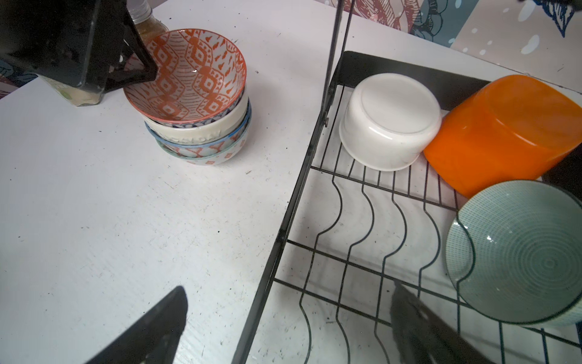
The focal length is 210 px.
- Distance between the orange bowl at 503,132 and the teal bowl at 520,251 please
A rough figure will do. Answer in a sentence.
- In the real scene, the orange bowl at 503,132 and the teal bowl at 520,251 are separated by 101 mm, point to point.
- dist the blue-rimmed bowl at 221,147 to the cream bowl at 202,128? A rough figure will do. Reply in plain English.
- Straight-line distance, the blue-rimmed bowl at 221,147 to the cream bowl at 202,128: 33 mm.
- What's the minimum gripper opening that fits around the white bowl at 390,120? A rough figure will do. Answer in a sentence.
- Width-wise, the white bowl at 390,120 comes in at 94 mm.
